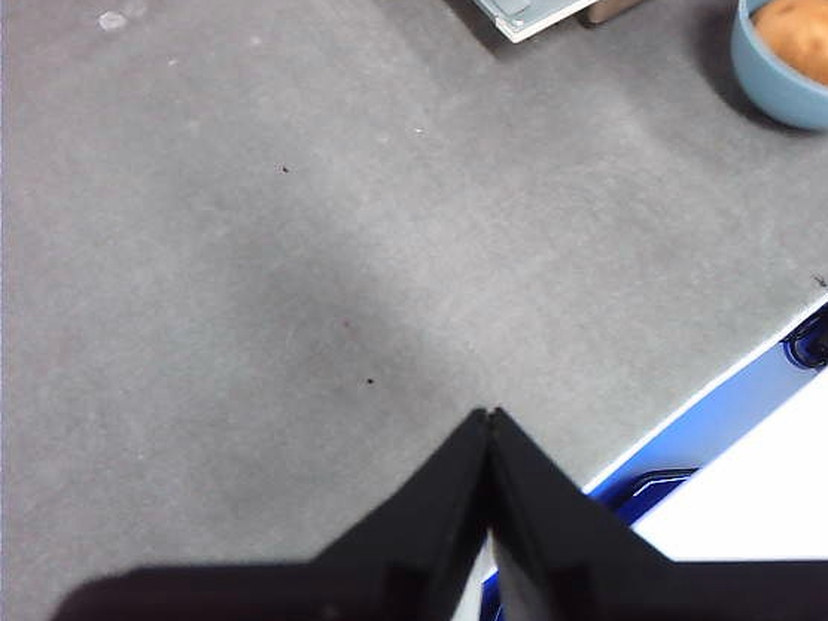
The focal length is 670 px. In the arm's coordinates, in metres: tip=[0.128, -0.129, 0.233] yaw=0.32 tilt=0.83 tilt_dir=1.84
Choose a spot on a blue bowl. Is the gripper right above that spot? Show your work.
Blue bowl: pixel (801, 103)
Going straight down, the gripper lands at: (469, 570)
Error right in the image: about 0.196 m
Error up in the image: about 0.255 m
Image right, in the arm's axes = (cos(yaw), sin(yaw)) = (cos(0.32), sin(0.32)) = (0.949, 0.315)
Image up, in the arm's axes = (-sin(yaw), cos(yaw)) = (-0.315, 0.949)
Move = error right * image right + error up * image up = 0.196 * (0.949, 0.315) + 0.255 * (-0.315, 0.949) = (0.106, 0.304) m
New position = tip + move = (0.128, -0.129) + (0.106, 0.304) = (0.234, 0.175) m
Length of the move = sqrt(0.106^2 + 0.304^2) = 0.322 m
Lined up (within 0.02 m)? 0.322 >= 0.02, so no
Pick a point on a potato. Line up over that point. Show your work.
Potato: pixel (825, 39)
Going straight down, the gripper lands at: (469, 570)
Error right in the image: about 0.211 m
Error up in the image: about 0.289 m
Image right, in the arm's axes = (cos(yaw), sin(yaw)) = (cos(0.32), sin(0.32)) = (0.949, 0.315)
Image up, in the arm's axes = (-sin(yaw), cos(yaw)) = (-0.315, 0.949)
Move = error right * image right + error up * image up = 0.211 * (0.949, 0.315) + 0.289 * (-0.315, 0.949) = (0.109, 0.341) m
New position = tip + move = (0.128, -0.129) + (0.109, 0.341) = (0.237, 0.212) m
Length of the move = sqrt(0.109^2 + 0.341^2) = 0.358 m
Lined up already (within 0.02 m)? 0.358 >= 0.02, so no
